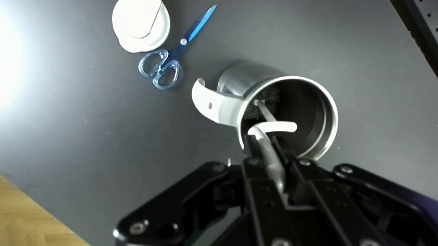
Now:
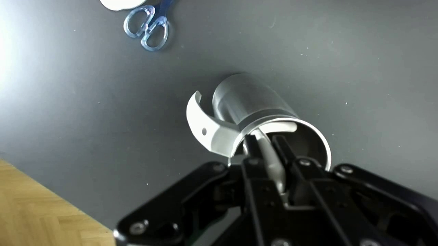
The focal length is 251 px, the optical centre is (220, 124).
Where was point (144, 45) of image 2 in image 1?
[155, 84]
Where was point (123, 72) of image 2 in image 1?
[133, 106]
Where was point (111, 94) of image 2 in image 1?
[120, 126]
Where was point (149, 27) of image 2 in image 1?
[161, 68]
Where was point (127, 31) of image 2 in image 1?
[141, 71]
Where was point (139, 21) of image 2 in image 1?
[152, 63]
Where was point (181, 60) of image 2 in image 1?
[188, 99]
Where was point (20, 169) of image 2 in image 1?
[23, 191]
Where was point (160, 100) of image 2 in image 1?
[165, 133]
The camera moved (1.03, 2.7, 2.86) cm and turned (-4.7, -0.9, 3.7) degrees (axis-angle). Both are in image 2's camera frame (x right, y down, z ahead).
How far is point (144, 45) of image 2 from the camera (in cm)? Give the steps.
Same point in image 1: (155, 84)
Lens distortion: small
Corrected for the turn = (155, 84) rotated by (4.7, 0.9, -3.7) degrees = (155, 67)
Shift in y = 67 - 45 = 22 px
Pixels from centre = 67 - 124 = -57 px
Depth = (focal length · move down - pixels from centre · move ahead) / shift = (251 · 2.7 - (-57) · 2.86) / 22 = (677.7 - (-163.02)) / 22 = 840.72 / 22 = 38.2 cm
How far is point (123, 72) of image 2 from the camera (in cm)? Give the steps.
Same point in image 1: (133, 106)
Lens distortion: small
Corrected for the turn = (133, 106) rotated by (4.7, 0.9, -3.7) degrees = (135, 91)
Shift in y = 91 - 72 = 19 px
Pixels from centre = 91 - 124 = -33 px
Depth = (focal length · move down - pixels from centre · move ahead) / shift = (251 · 2.7 - (-33) · 2.86) / 19 = (677.7 - (-94.38)) / 19 = 772.08 / 19 = 40.6 cm
